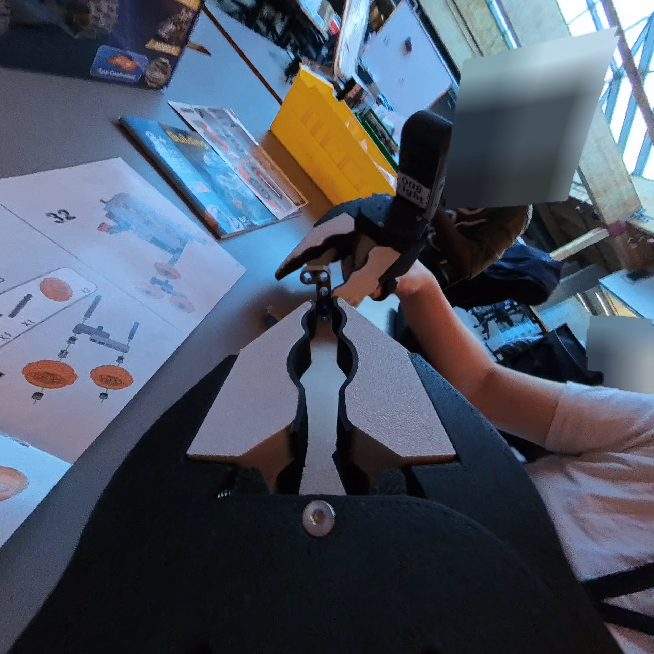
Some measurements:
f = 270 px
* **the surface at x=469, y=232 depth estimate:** 1117 millimetres
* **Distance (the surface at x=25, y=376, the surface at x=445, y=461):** 162 millimetres
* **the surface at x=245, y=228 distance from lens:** 282 millimetres
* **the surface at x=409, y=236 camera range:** 267 millimetres
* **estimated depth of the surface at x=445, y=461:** 64 millimetres
